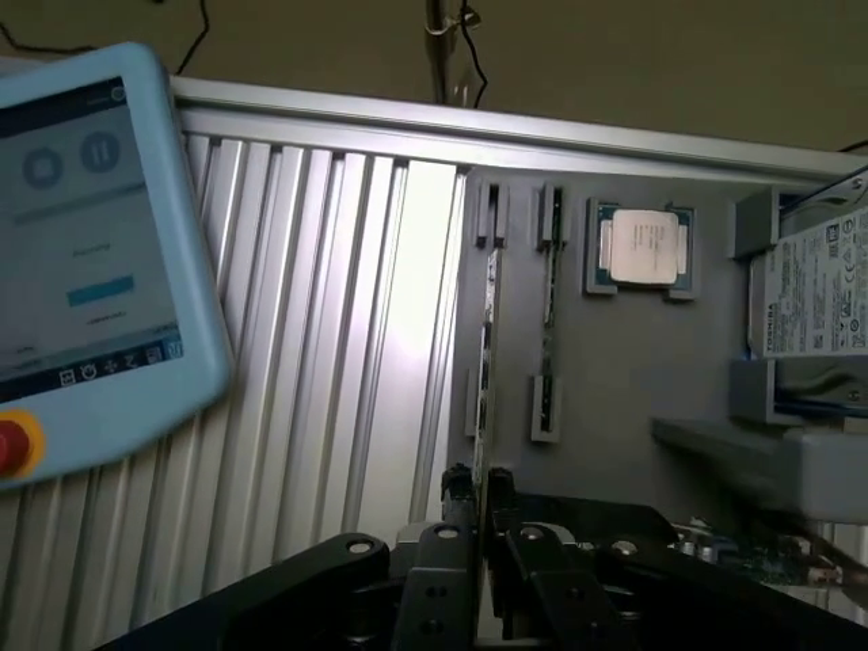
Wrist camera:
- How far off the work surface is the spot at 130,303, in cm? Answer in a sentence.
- It's 3.7 centimetres up.
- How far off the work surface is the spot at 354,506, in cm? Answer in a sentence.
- Its height is 0.0 centimetres.
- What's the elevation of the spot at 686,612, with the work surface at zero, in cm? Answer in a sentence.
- Its height is 22.9 centimetres.
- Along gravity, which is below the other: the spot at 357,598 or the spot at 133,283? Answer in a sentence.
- The spot at 133,283 is lower.
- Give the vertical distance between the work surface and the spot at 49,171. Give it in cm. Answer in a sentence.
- It's 3.6 centimetres up.
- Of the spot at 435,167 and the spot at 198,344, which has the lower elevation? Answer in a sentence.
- It's the spot at 435,167.
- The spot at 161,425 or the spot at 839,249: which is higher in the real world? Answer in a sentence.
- The spot at 839,249 is higher.
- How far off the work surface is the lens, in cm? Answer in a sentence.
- It's 32.4 centimetres up.
